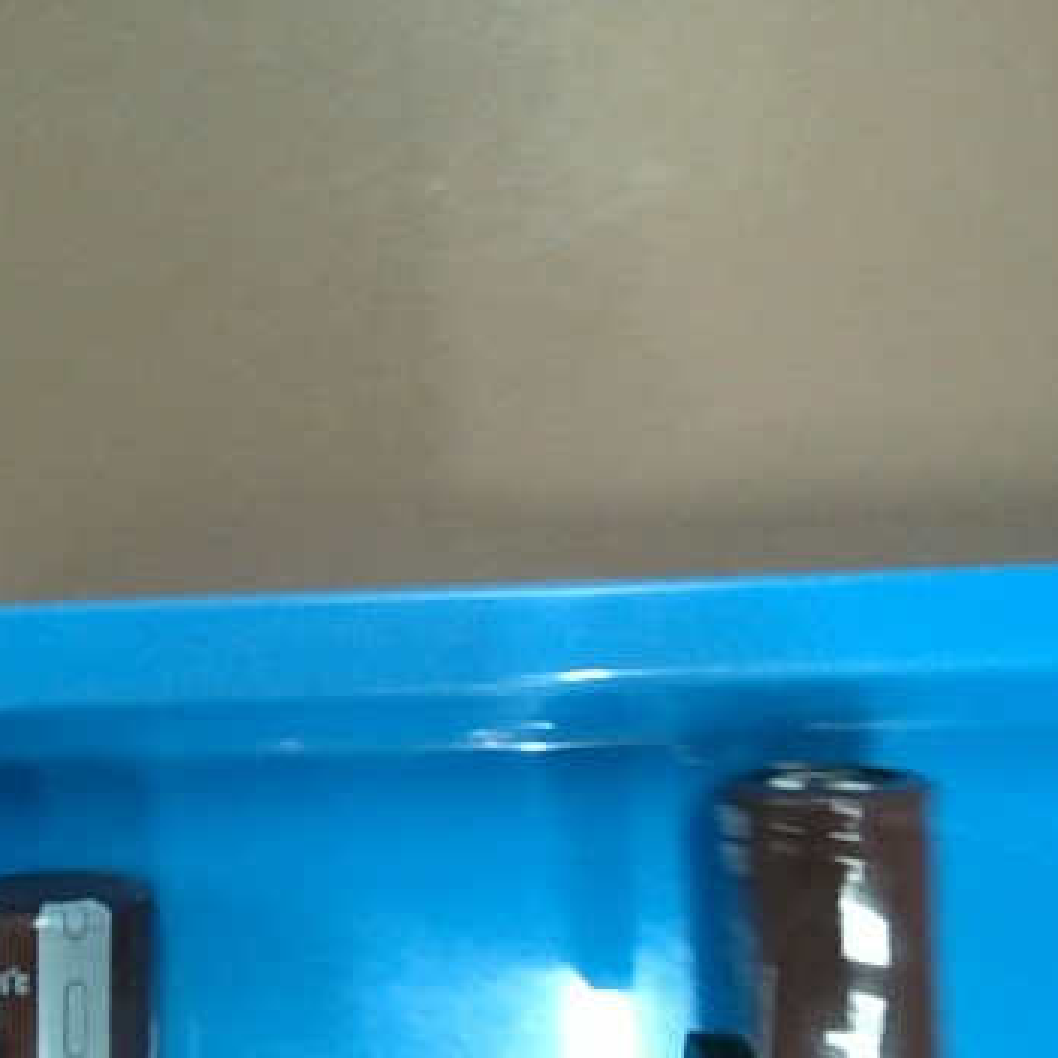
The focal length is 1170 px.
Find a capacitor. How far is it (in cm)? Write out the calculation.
Location: (827, 842)
Opposite edges: (757, 980), (932, 974)
Apparent size = sqrt((932 - 757)^2 + (980 - 974)^2) = 175 px
Actual size: about 2.3 cm
Distance from the camera = focal length * actual size / apparent size = 1170 * 2.3 / 175 = 15.4 cm
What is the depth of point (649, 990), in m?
0.18
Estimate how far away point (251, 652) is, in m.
0.15
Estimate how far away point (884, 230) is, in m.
0.18
